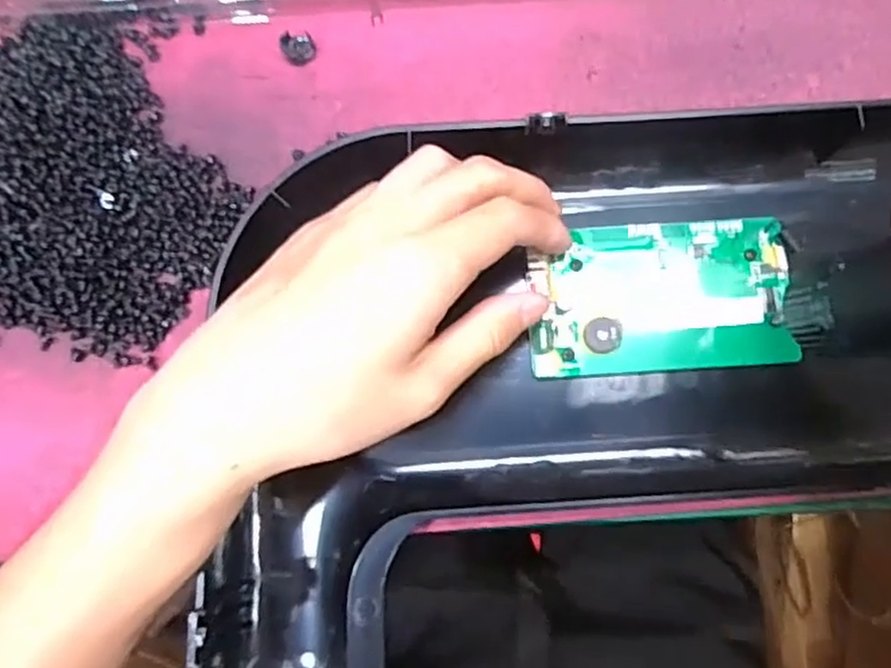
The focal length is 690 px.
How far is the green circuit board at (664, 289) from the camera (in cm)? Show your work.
Edge pixels: (527, 282), (789, 265)
True size ≈ 10.6 cm
Apparent size = √((789 − 527)² + (282 − 265)²) = 263 px
Distance from the camera = focal length × true size / apparent size = 690 × 10.6 / 263 = 27.8 cm
